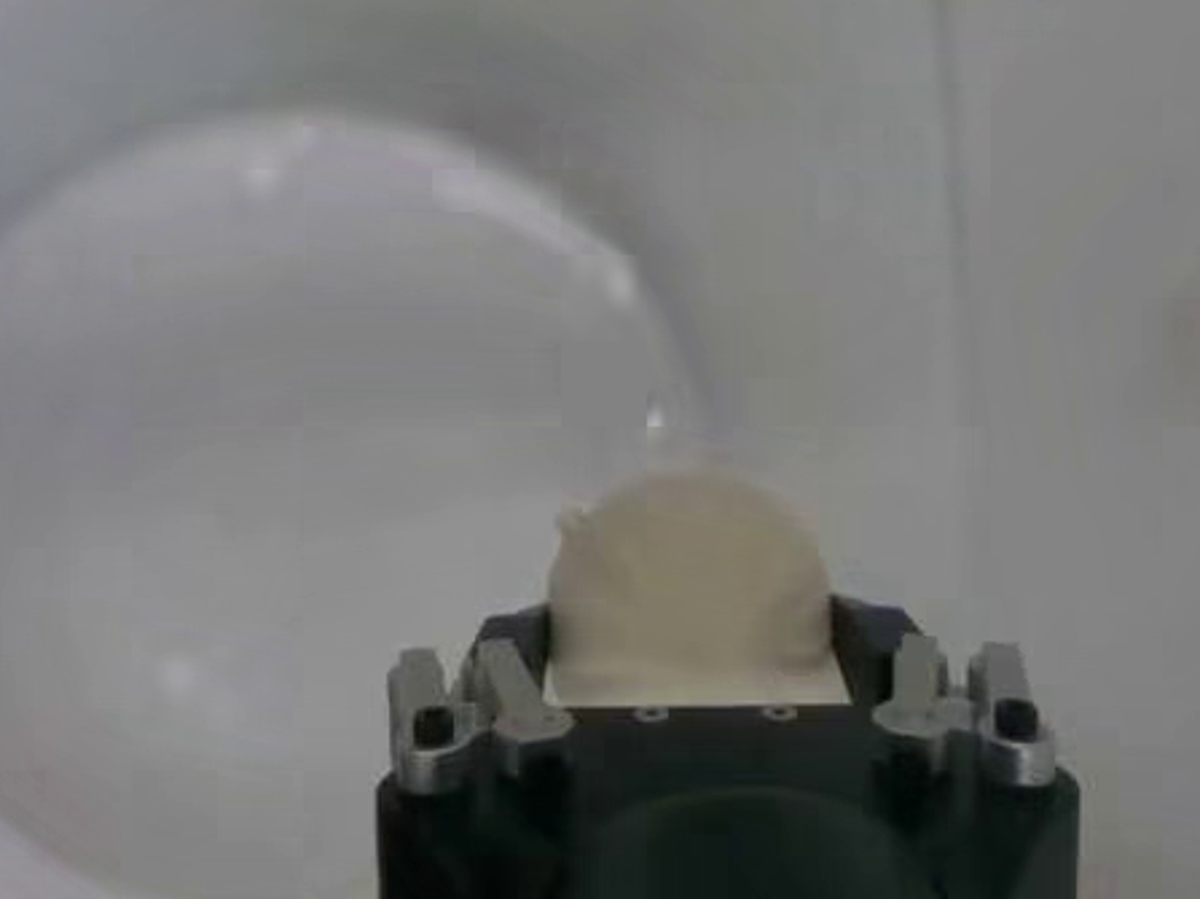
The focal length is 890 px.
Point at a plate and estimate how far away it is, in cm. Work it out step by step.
Pixel: (191, 452)
Opposite edges: (11, 816), (456, 142)
Apparent span = √((456 - 11)² + (816 - 142)²) = 808 px
Actual span ≈ 30.6 cm
Depth = focal length × actual span / apparent span = 890 × 30.6 / 808 = 33.7 cm
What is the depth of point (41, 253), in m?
0.317
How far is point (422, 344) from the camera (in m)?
0.371
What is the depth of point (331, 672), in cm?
36.0
